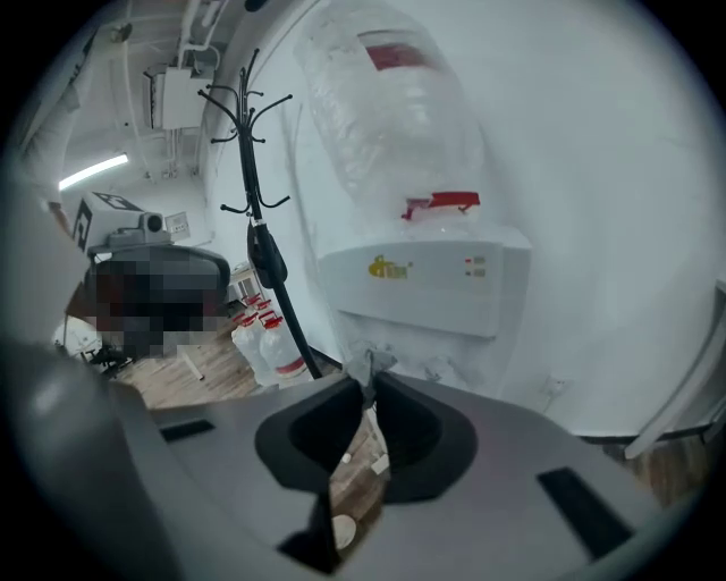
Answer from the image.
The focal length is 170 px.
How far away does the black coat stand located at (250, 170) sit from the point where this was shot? Somewhere near 50.0 cm.
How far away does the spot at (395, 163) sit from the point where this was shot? Somewhere near 19.4 cm.
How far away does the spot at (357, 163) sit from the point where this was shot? Somewhere near 22.2 cm.
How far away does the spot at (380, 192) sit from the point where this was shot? Somewhere near 23.0 cm.
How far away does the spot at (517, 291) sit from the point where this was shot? Somewhere near 12.8 cm.
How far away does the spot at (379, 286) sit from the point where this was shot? Somewhere near 22.7 cm.
